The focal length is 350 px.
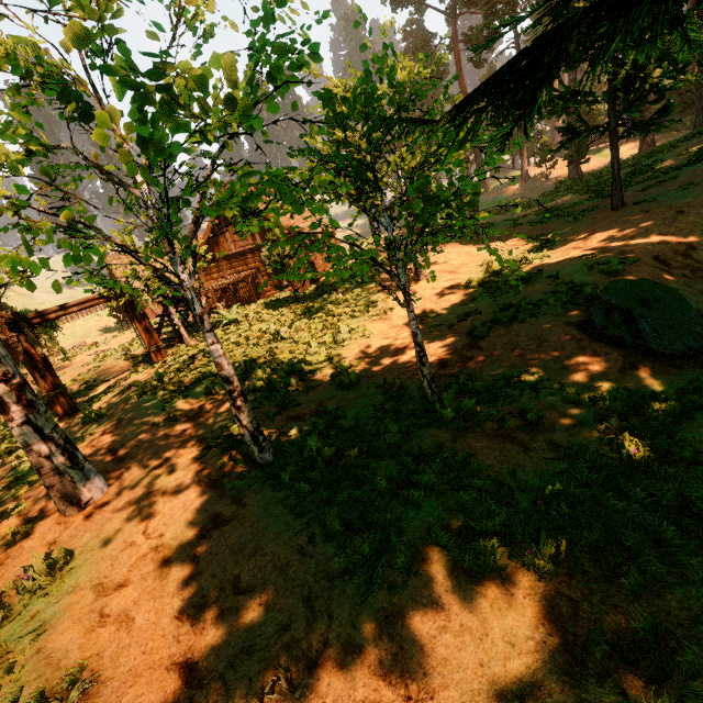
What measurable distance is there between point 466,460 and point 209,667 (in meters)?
3.65

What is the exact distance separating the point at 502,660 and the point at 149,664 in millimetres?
3381

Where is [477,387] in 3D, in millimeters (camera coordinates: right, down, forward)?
(2278, 647, 6367)

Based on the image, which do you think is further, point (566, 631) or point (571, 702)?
point (566, 631)

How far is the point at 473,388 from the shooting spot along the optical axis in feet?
21.4

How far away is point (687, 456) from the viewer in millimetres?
4000

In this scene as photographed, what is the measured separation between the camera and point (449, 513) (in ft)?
13.7

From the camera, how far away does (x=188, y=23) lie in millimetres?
3318

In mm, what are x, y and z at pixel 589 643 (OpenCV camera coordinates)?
(1882, 2308, 2781)

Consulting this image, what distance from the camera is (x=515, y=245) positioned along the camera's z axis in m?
14.3

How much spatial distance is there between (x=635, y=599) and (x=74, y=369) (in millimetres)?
24206

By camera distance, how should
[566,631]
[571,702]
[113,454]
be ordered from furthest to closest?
[113,454] > [566,631] > [571,702]

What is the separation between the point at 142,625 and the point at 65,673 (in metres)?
0.71

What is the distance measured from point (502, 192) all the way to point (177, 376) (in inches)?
1488

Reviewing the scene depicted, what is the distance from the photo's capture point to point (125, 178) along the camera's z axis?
78.7m

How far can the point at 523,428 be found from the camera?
16.8 ft

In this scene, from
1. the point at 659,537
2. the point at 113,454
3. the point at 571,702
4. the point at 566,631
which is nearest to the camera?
the point at 571,702

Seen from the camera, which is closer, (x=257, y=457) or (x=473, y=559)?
(x=473, y=559)

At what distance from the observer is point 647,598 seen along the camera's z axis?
298cm

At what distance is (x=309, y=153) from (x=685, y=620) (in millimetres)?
6166

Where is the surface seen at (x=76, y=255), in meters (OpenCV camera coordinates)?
(-3.10, -1.08, 3.96)

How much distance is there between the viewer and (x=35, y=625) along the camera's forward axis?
14.2ft

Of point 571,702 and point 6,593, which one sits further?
point 6,593
